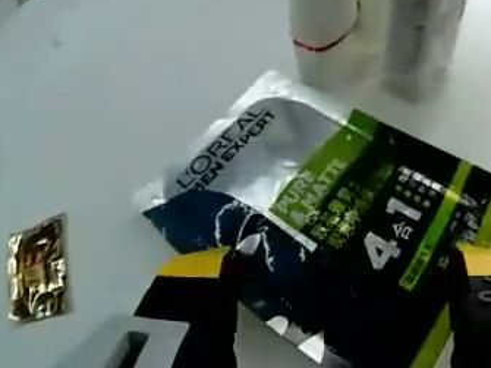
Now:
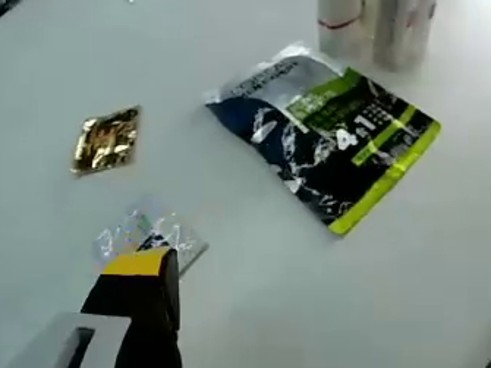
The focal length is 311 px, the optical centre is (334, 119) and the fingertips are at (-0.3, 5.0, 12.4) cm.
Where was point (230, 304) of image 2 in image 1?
out of view
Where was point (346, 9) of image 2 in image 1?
[336, 16]
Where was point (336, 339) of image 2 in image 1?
out of view
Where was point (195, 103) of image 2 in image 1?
[131, 210]
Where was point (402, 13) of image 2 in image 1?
[434, 15]
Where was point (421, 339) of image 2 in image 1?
out of view
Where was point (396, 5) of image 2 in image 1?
[425, 2]
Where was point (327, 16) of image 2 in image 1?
[307, 31]
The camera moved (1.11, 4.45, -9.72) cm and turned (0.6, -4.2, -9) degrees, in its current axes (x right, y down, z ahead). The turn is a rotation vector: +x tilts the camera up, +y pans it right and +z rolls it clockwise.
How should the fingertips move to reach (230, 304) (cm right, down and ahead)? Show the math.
Same point in image 1: out of view, so can't triangulate
Estimated depth ≈ 14.1 cm
Right of the camera ≈ -5.7 cm
Down from the camera ≈ 10.1 cm
Offset = (right, down, depth) − fingertips = (-5.7, 10.1, 14.1) − (-0.3, 5.0, 12.4) = (-5.4, 5.1, 1.7) cm
Between the fingers? no
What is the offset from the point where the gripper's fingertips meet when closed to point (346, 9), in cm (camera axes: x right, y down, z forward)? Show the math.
Same point in image 1: (336, 16)
Lens distortion: small
Without the rotation = (336, 16) rotated by (-0.6, 4.2, 9) degrees = (375, 22)
Parallax in x = 375 − 346 = 29 px
Pixels from centre = 375 − 334 = 41 px
Depth = (focal length × move right − pixels from centre × move ahead) ÷ parallax = (311 × 1.11 − 41 × (-9.72)) ÷ 29 = (345.21 − (-398.52)) ÷ 29 = 743.73 ÷ 29 = 25.6 cm
Right of the camera ≈ 1.1 cm
Down from the camera ≈ -9.5 cm
Offset = (right, down, depth) − fingertips = (1.1, -9.5, 25.6) − (-0.3, 5.0, 12.4) = (1.4, -14.5, 13.2) cm
Between the fingers? no
